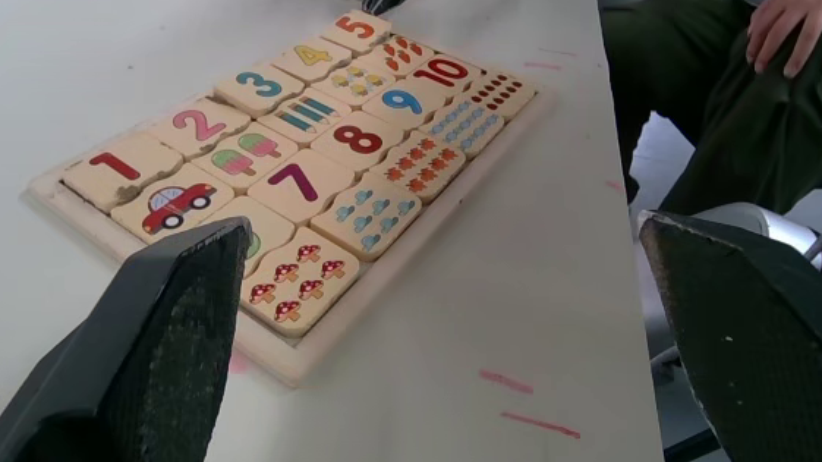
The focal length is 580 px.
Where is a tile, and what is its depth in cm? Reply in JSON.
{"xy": [134, 160], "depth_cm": 22.0}
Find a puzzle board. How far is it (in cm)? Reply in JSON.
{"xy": [345, 156], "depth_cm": 23.6}
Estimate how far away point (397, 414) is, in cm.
16.1
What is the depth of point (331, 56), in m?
0.298
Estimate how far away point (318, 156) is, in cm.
23.5
